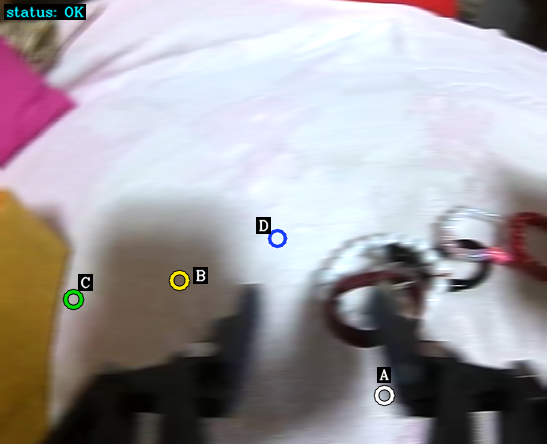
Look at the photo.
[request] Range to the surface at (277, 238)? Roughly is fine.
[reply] 17 cm.
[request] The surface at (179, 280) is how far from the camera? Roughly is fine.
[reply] 16 cm.
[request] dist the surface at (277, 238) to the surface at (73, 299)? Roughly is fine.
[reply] 13 cm.
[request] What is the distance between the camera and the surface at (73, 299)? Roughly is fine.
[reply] 15 cm.
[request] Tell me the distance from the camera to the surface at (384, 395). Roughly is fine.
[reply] 12 cm.
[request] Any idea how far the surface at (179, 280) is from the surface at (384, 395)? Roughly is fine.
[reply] 12 cm.
